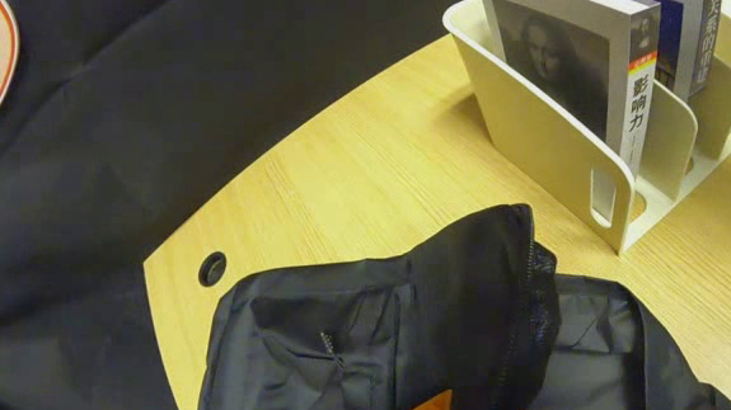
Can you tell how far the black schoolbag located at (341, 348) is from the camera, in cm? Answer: 31.7 cm
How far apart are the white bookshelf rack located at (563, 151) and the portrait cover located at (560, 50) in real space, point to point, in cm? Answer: 9.1 cm
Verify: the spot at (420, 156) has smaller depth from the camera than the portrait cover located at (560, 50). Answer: nope
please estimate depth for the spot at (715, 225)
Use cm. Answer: 27.1 cm
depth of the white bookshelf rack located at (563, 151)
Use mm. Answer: 284 mm
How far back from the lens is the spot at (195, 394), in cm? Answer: 44.4 cm
